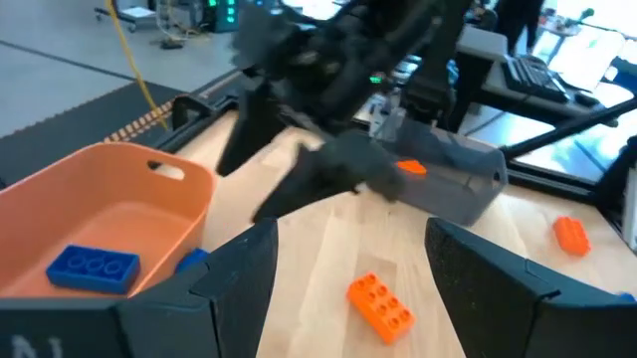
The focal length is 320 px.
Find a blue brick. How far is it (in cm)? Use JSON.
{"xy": [90, 268], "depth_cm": 28.4}
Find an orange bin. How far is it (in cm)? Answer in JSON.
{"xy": [103, 203], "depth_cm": 35.8}
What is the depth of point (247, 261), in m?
0.077
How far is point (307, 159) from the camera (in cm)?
20.9
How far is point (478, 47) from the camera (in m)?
0.970
